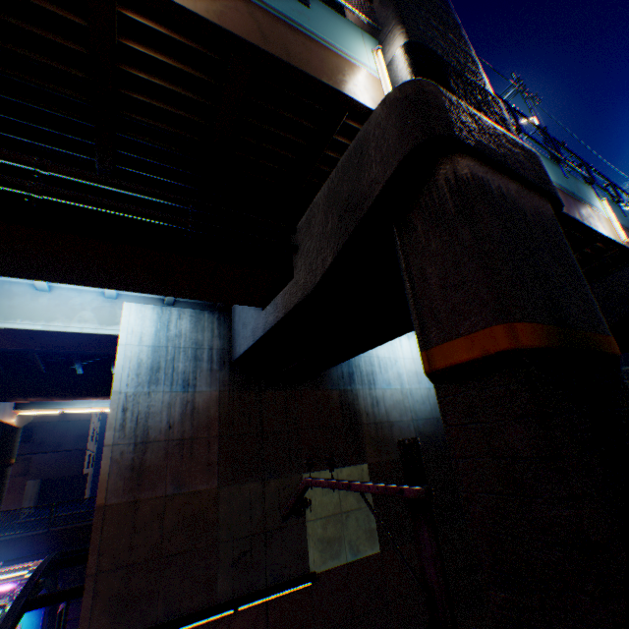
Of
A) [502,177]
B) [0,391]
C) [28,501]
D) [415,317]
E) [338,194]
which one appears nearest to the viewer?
[415,317]

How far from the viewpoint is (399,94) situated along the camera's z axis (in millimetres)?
5078

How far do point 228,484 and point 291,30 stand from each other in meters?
11.5

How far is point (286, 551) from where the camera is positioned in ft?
33.6

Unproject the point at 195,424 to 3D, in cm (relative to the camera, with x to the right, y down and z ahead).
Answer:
(-391, 359, 1030)

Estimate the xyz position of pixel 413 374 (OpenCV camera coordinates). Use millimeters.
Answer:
(5050, 3090, 16078)

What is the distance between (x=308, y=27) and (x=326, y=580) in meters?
14.8

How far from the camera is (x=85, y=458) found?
1318 inches

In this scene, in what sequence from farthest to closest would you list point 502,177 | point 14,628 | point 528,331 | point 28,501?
point 28,501 > point 14,628 > point 502,177 > point 528,331

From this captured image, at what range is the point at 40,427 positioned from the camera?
32688mm

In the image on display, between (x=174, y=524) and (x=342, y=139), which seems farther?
(x=174, y=524)

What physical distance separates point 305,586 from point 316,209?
1151 centimetres

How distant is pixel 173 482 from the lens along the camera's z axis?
944cm

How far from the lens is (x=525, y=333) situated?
12.4 feet

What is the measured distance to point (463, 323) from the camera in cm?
419

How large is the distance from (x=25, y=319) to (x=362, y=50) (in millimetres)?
11209

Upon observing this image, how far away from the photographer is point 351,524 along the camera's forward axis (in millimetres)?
11609

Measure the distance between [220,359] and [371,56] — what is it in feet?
31.9

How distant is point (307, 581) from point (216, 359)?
7171 millimetres

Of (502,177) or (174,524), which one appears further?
(174,524)

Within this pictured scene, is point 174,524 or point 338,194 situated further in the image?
point 174,524

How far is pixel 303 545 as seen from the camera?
415 inches

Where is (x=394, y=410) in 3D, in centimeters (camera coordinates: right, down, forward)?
(372, 445, 1462)
